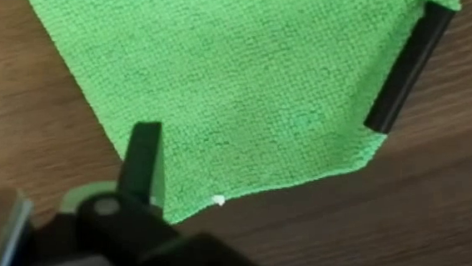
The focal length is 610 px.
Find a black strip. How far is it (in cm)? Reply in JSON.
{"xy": [409, 65], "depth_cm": 23.0}
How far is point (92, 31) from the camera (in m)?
0.238
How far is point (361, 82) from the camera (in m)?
0.240
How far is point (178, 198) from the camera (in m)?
0.258
